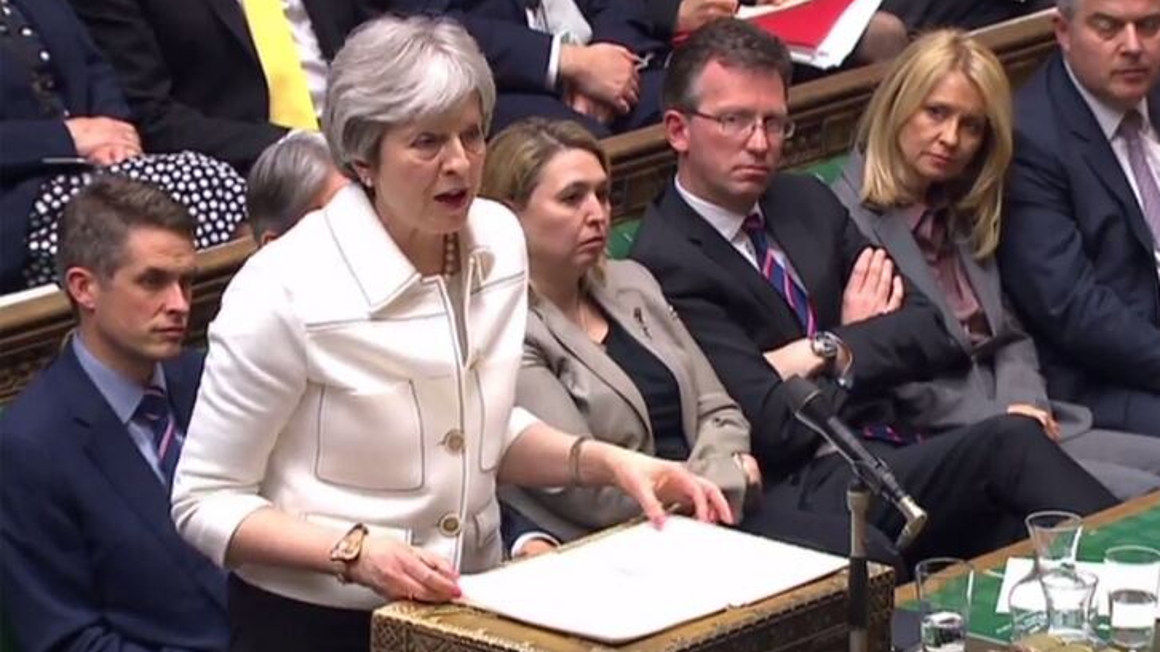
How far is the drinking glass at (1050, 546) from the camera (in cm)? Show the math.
Opposite edges: (1046, 511), (1046, 573)
Actual span across the line of sight ≈ 7.3 cm
Apparent span = 573 - 511 = 62 px
Focal length ≈ 5110 px
Distance = focal length * actual span / apparent span = 5110 * 7.3 / 62 = 601.7 cm
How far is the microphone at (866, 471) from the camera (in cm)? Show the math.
Opposite edges: (791, 376), (917, 538)
Actual span across the line of sight ≈ 20.8 cm
Apparent span = sqrt((917 - 791)^2 + (538 - 376)^2) = 205 px
Distance = focal length * actual span / apparent span = 5110 * 20.8 / 205 = 518.5 cm
